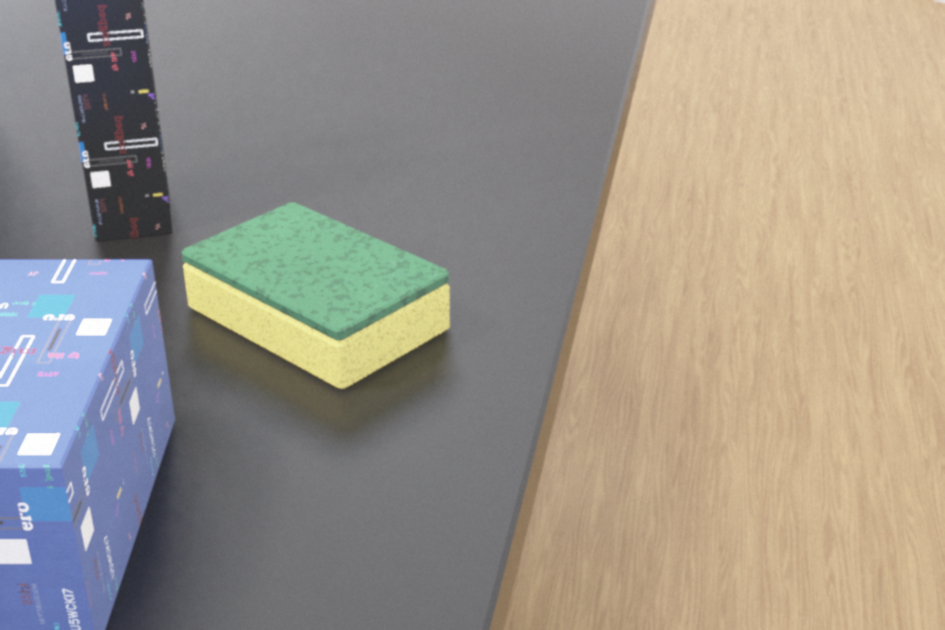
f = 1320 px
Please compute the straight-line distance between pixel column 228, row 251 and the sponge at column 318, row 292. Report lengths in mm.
56
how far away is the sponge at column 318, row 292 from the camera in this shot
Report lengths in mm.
548
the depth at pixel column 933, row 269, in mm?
1946
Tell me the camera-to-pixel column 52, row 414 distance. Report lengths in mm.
399
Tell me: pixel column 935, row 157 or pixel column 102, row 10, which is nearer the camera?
pixel column 102, row 10
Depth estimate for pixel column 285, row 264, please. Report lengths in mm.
569
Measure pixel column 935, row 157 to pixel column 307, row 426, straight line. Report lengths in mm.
2000
